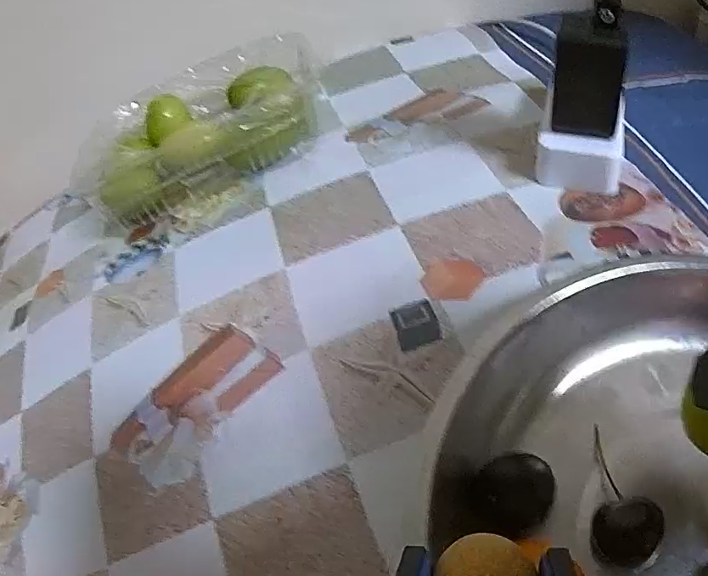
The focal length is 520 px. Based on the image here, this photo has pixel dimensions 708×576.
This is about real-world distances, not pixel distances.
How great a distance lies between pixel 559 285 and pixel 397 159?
16.8 centimetres

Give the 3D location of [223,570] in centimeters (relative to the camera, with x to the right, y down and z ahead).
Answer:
(-6.1, 11.3, 19.2)

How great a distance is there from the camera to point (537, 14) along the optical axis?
47.0 centimetres

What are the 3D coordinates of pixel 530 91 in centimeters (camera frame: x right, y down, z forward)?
(12.3, -15.7, 36.6)

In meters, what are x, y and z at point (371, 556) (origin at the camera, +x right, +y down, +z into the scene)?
(0.004, 0.102, 0.181)

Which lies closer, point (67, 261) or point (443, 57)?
point (67, 261)

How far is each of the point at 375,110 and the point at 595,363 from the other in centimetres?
26.3

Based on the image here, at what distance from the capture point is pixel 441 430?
0.569 ft

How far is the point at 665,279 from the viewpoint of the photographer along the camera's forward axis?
0.20 meters

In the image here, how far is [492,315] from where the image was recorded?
9.34 inches

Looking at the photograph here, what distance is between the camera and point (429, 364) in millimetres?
230

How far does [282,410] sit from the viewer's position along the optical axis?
234 millimetres

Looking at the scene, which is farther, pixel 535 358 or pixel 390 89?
pixel 390 89

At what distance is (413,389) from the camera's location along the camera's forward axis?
22.4 centimetres

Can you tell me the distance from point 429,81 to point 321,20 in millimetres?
130

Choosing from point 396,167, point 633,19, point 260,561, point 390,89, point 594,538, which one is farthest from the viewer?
point 633,19

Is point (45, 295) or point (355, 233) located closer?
point (355, 233)

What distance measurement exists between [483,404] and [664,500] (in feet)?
0.27

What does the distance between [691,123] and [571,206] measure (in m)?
0.15

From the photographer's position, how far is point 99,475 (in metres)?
0.24

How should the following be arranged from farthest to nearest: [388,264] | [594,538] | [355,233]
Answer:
[355,233]
[388,264]
[594,538]

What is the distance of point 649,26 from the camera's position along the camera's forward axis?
0.44 metres

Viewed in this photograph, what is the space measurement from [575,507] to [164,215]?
0.33 metres
